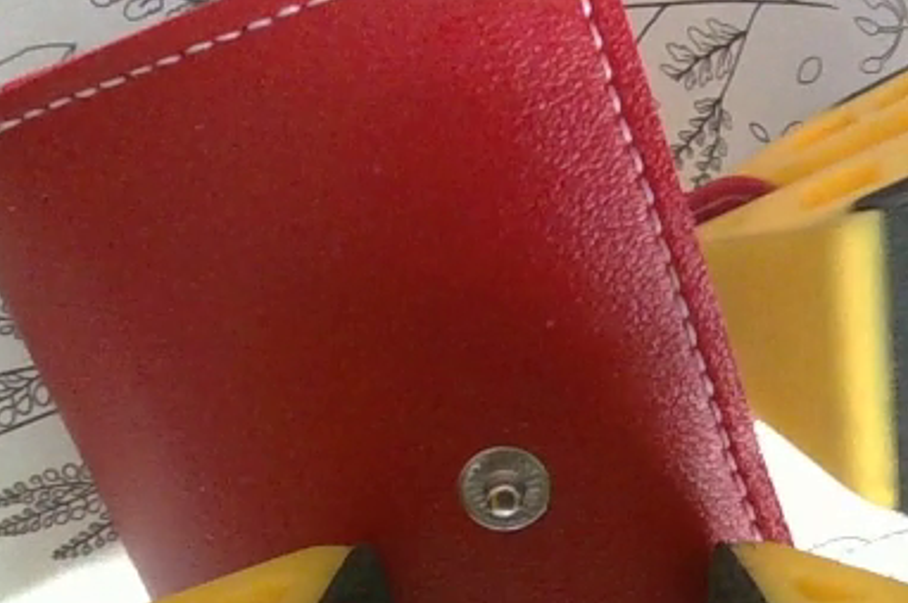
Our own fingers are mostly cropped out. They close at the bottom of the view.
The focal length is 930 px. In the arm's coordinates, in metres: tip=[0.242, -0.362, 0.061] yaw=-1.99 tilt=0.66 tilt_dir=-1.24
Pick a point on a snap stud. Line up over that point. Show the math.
Snap stud: at (505, 490)
Going straight down, the gripper lands at: (544, 584)
Offset right in the image ~ -0.004 m
Offset up in the image ~ 0.010 m
Image right, in the arm's axes = (cos(yaw), sin(yaw)) = (cos(-1.99), sin(-1.99)) = (-0.407, -0.913)
Image up, in the arm's axes = (-sin(yaw), cos(yaw)) = (0.913, -0.407)
Move = offset right * image right + offset up * image up = -0.004 * (-0.407, -0.913) + 0.010 * (0.913, -0.407) = (0.011, 0.000) m
Goal = tip + move = (0.242, -0.362) + (0.011, 0.000) = (0.253, -0.362) m
Length of the move = sqrt(0.011**2 + 0.000**2) = 0.011 m
Lined up to begin with (within 0.02 m)? 0.011 < 0.02, so yes
